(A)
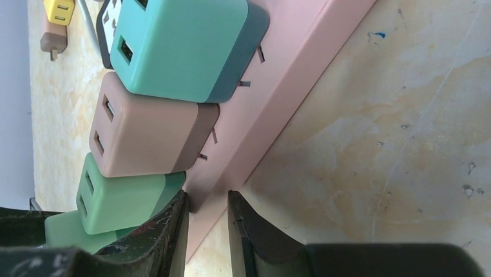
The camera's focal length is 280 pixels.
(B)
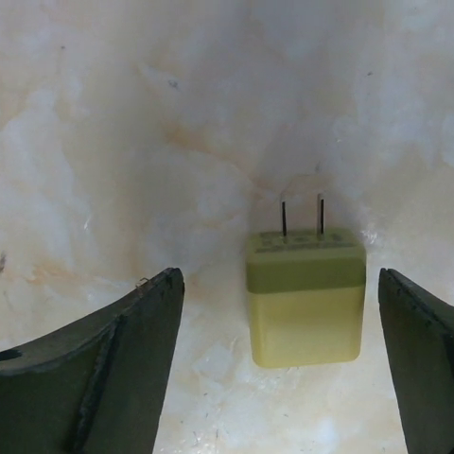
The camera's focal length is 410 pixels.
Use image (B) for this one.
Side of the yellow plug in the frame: right.
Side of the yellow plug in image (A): left.
